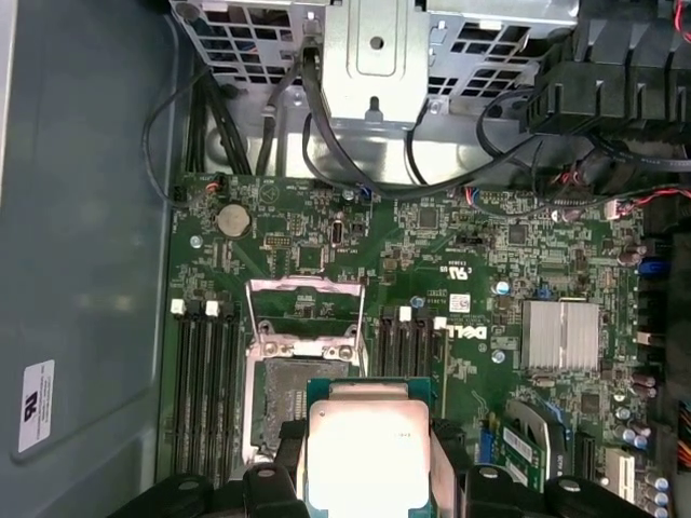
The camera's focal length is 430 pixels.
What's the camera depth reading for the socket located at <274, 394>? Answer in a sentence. Looking through the camera, the socket located at <274, 394> is about 10.4 inches away.
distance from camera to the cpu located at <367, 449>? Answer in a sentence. Seen from the camera, the cpu located at <367, 449> lies at a depth of 5.8 inches.
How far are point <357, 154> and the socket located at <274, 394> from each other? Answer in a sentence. A straight line from point <357, 154> to the socket located at <274, 394> would be 6.5 inches long.
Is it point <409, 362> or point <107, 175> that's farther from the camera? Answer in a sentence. As for point <409, 362> and point <107, 175>, the farther away is point <409, 362>.
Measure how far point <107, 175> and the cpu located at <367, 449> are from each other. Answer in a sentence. Going straight from point <107, 175> to the cpu located at <367, 449> covers 6.5 inches.
